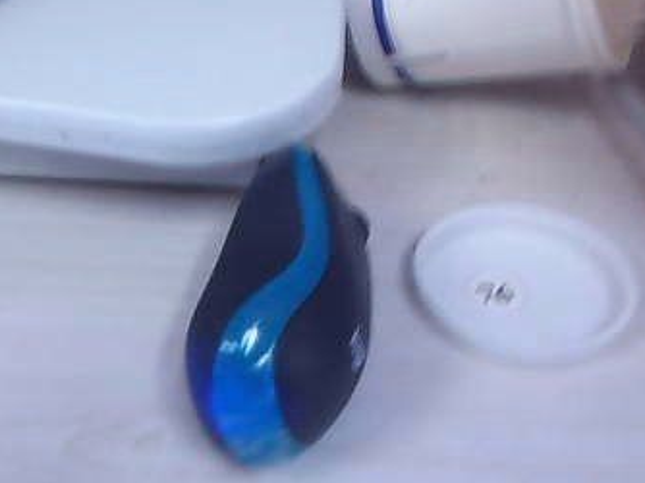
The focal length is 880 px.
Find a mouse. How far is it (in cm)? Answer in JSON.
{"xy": [284, 308], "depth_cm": 20.8}
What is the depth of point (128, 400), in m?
0.256
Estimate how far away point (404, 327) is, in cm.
27.1
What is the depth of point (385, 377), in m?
0.258
